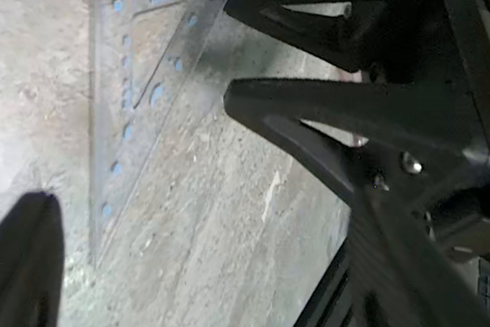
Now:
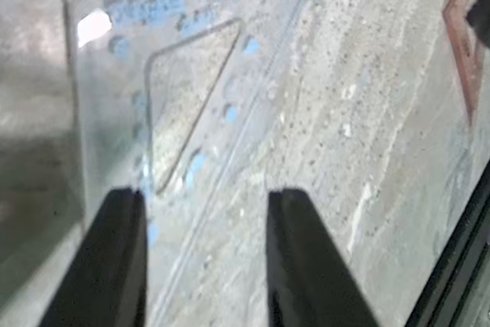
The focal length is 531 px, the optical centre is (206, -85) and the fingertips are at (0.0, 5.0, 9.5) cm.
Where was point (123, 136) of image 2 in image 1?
[117, 60]
